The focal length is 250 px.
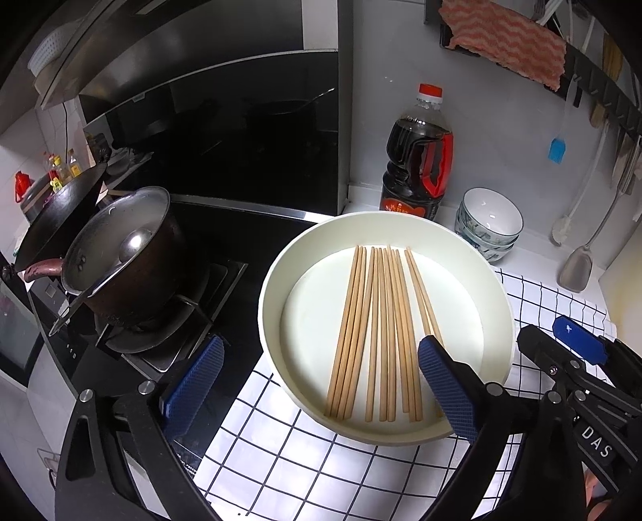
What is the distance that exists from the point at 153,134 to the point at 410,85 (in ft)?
1.79

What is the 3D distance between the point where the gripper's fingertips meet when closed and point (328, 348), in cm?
14.9

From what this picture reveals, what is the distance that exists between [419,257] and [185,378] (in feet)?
1.13

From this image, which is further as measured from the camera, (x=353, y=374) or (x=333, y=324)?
(x=333, y=324)

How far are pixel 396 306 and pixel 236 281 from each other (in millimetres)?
233

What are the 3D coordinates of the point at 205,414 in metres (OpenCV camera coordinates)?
(-0.137, 0.175, 0.231)

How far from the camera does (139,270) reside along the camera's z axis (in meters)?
0.21

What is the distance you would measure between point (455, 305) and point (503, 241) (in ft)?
0.44

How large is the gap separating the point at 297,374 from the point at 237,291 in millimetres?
164

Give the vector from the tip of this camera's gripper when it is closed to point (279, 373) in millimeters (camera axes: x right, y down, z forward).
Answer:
(-36, 57, 68)

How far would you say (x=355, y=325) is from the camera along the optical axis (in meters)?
0.28

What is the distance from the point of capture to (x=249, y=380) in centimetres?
24.9

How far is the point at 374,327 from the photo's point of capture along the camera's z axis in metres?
0.28

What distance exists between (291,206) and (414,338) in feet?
1.04

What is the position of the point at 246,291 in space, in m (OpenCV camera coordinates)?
(-0.110, 0.034, 0.351)

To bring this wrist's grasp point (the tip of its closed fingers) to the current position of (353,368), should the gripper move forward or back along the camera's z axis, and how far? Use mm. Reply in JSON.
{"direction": "forward", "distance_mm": 119}

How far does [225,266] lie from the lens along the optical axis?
1.238 ft

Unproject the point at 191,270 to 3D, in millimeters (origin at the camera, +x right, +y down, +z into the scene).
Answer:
(-184, 4, 315)

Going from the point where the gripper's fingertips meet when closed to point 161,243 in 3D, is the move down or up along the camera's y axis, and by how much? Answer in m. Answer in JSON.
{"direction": "up", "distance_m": 0.062}

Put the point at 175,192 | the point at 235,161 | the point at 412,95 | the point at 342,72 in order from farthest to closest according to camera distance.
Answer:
the point at 175,192 > the point at 235,161 > the point at 412,95 > the point at 342,72

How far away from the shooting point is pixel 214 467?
18.3cm

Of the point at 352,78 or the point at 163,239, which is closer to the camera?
the point at 163,239

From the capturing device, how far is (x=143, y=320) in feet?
0.81

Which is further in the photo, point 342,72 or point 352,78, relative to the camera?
point 352,78

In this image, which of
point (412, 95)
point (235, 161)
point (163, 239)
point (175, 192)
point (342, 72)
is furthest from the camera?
point (175, 192)

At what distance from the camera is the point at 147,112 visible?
36.4 cm

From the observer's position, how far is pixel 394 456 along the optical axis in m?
0.20
